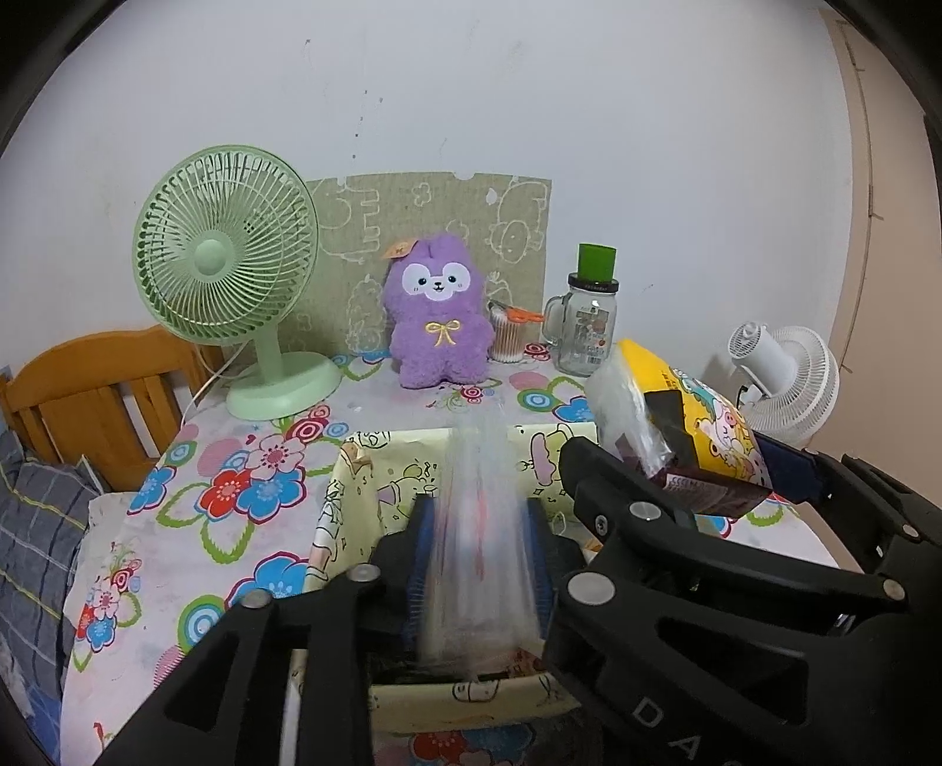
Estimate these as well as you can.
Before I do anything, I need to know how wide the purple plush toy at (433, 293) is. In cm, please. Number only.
11.9

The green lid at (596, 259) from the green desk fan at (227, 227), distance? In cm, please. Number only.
42.9

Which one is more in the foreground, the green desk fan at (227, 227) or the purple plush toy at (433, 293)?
green desk fan

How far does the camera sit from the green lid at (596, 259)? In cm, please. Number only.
42.6

